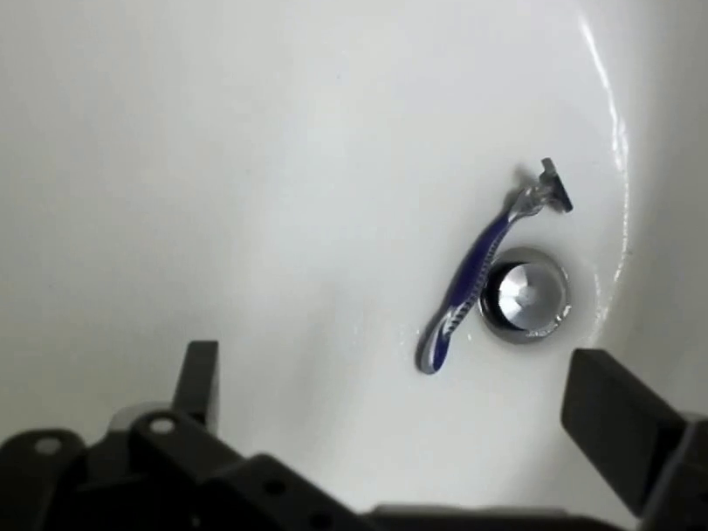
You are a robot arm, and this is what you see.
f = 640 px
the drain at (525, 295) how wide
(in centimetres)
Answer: Approx. 4.9 cm.
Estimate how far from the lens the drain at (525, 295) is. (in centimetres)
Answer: Approx. 34.2 cm.
